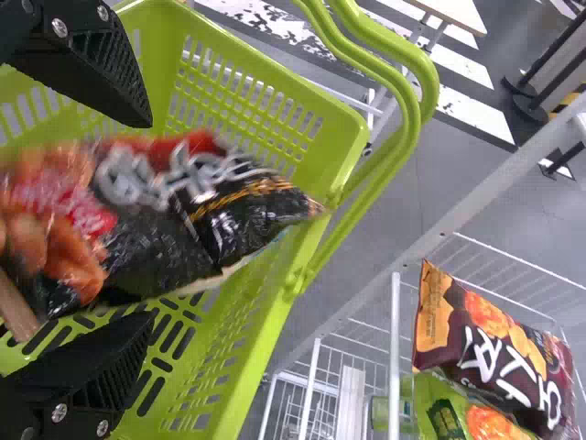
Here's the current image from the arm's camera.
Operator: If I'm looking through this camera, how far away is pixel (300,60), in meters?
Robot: Pixel (300,60) sits about 2.074 m away.
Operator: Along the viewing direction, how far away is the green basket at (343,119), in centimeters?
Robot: The camera is 36.9 cm from the green basket at (343,119).
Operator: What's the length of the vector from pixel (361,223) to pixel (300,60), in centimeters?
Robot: approx 109.8 cm
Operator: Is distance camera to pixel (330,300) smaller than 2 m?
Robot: Yes
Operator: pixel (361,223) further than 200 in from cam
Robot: No
